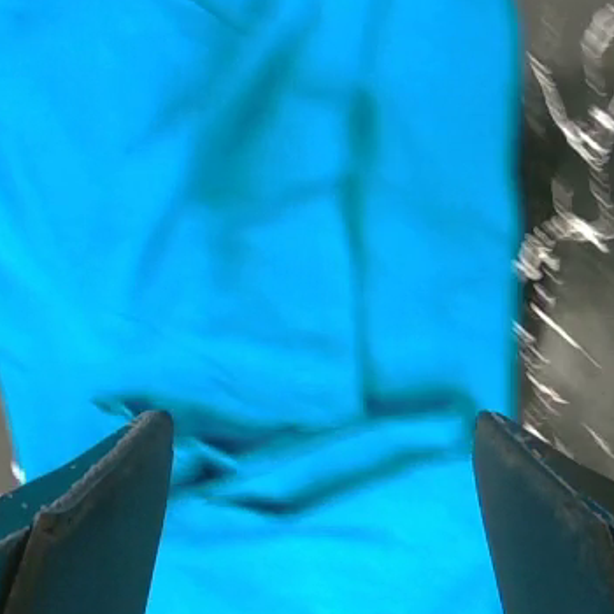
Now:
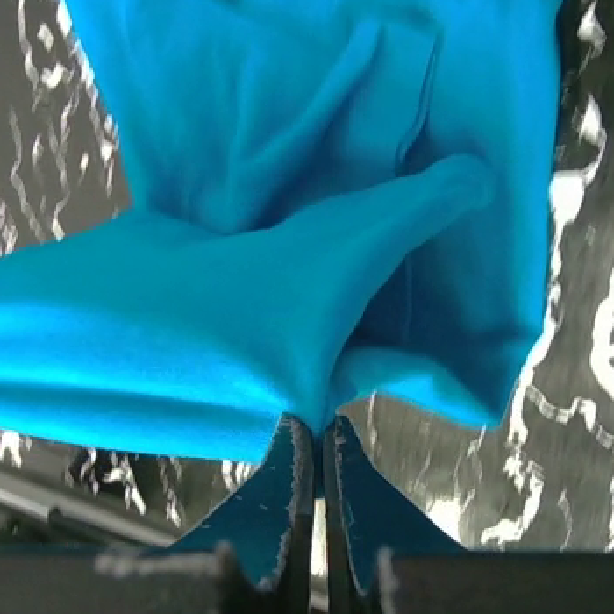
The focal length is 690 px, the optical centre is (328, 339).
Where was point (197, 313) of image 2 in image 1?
out of view
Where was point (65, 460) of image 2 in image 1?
out of view
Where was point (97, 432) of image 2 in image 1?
out of view
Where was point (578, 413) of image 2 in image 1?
out of view
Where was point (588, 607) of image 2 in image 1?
on the gripper
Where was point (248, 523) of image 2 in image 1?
on the gripper
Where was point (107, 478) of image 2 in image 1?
out of view
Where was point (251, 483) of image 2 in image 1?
on the gripper
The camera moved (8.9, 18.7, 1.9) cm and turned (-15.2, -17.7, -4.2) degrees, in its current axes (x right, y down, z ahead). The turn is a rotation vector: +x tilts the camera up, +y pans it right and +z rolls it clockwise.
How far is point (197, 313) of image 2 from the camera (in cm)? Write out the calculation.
Match in image 1: out of view, so can't triangulate
Estimated depth ≈ 20.2 cm
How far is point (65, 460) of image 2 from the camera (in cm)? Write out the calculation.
Match in image 1: out of view, so can't triangulate
Estimated depth ≈ 53.7 cm
